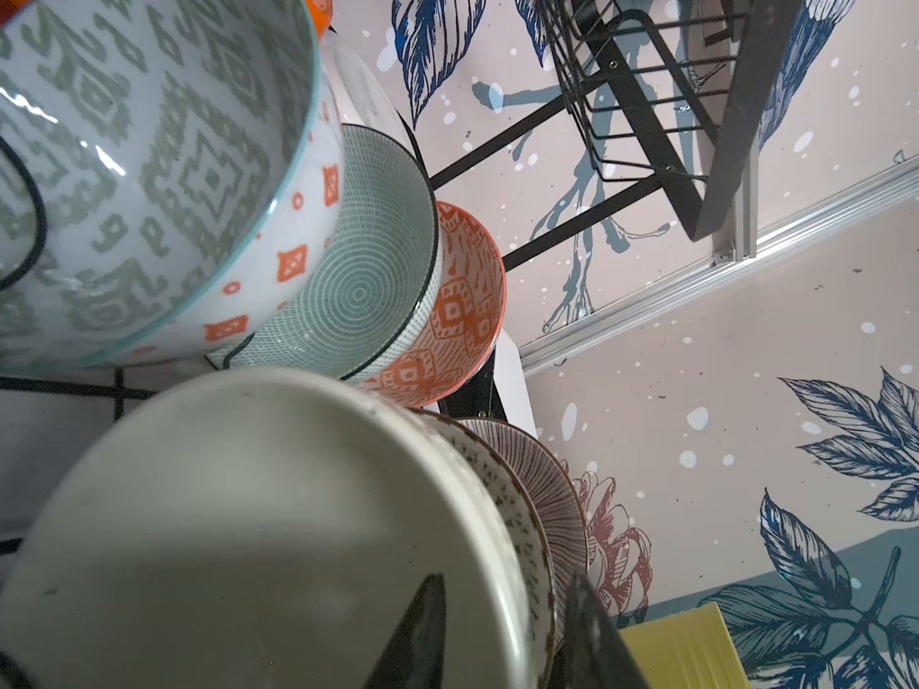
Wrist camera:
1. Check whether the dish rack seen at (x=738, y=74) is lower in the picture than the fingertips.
No.
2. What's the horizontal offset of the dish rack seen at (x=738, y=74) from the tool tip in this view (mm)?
I'd say 83 millimeters right.
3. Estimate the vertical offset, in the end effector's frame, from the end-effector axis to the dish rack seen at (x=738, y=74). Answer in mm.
Go 106 millimeters up.
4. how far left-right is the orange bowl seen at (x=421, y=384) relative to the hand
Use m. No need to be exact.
My estimate is 0.04 meters left.
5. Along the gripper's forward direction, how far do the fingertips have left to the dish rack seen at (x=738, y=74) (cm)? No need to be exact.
Looks like 11 centimeters.
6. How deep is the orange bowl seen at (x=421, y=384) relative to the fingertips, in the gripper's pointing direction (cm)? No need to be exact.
Roughly 11 centimeters.
